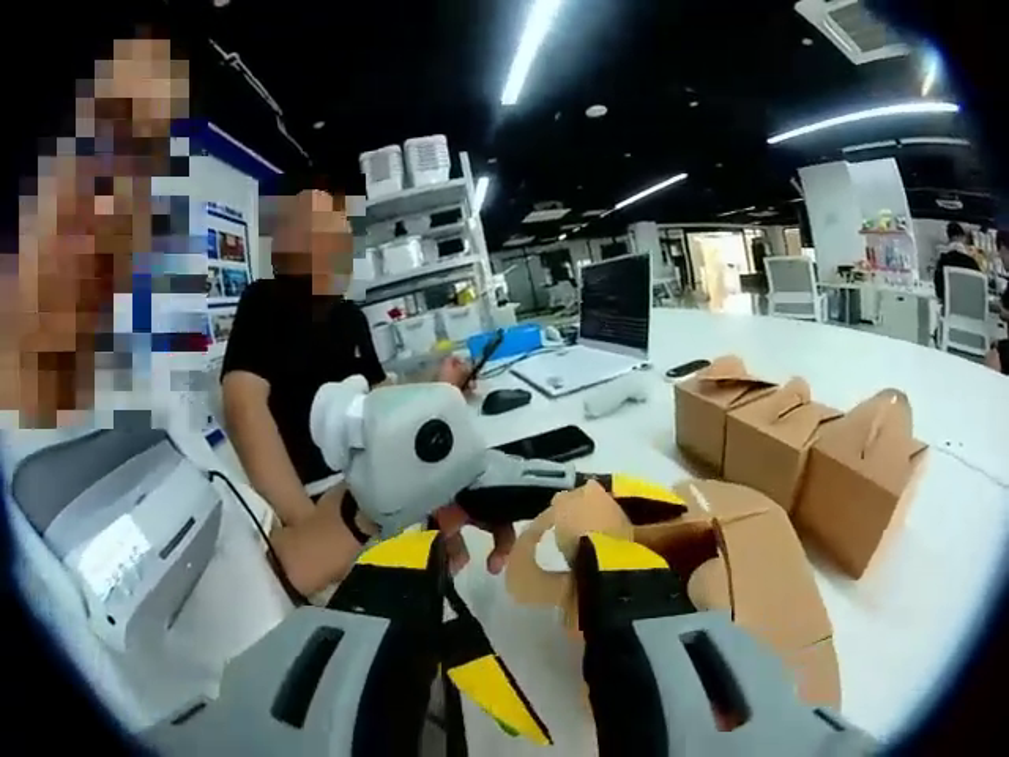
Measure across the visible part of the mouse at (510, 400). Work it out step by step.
True size ≈ 9.6 cm
Opposite edges: (482, 403), (531, 399)
Size in the image = sqrt((531 - 482)^2 + (403 - 399)^2) = 49 px
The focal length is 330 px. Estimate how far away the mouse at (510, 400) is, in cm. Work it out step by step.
Distance from the camera = focal length * true size / size in the image = 330 * 9.6 / 49 = 64.7 cm
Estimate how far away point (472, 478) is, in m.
0.18
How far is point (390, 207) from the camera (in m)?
2.04
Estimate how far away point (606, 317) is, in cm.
84.9
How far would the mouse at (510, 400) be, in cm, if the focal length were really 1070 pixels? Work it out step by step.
Distance from the camera = focal length * true size / size in the image = 1070 * 9.6 / 49 = 209.6 cm
